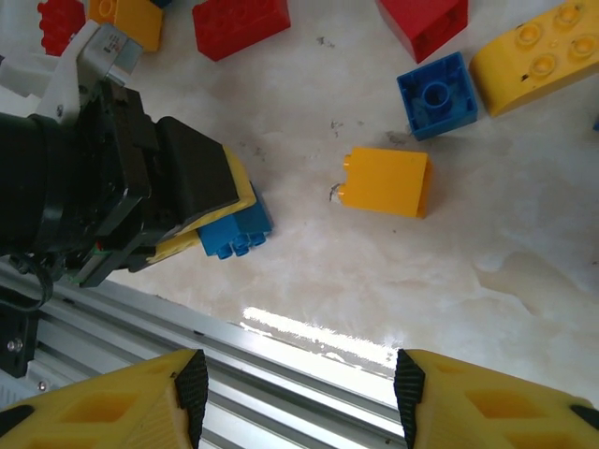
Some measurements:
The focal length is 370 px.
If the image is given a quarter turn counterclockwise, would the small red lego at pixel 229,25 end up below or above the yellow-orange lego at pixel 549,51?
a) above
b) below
b
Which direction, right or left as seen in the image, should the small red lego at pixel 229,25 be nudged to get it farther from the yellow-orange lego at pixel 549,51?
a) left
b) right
a
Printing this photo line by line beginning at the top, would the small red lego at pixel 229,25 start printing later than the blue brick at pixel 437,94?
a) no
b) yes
a
